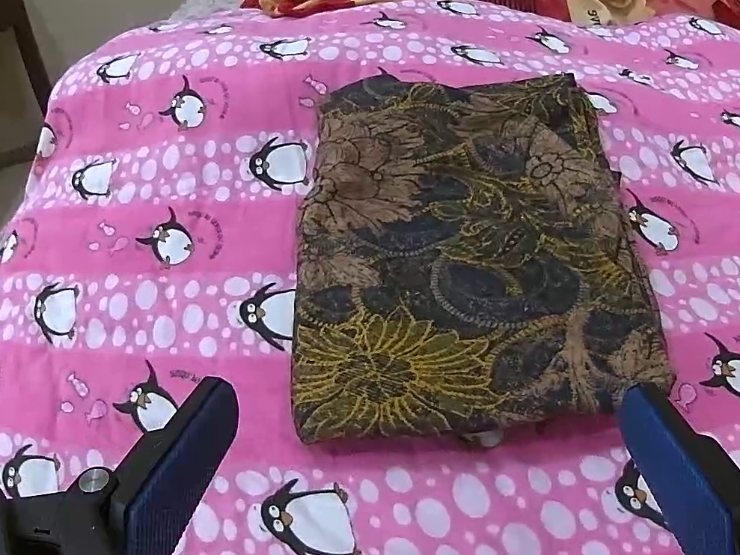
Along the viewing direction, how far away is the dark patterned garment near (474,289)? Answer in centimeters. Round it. 26 cm.
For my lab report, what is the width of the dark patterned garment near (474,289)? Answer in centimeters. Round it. 21 cm.
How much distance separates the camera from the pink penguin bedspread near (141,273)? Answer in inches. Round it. 12 in.
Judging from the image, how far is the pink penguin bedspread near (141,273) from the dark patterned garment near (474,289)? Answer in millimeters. 244 mm.
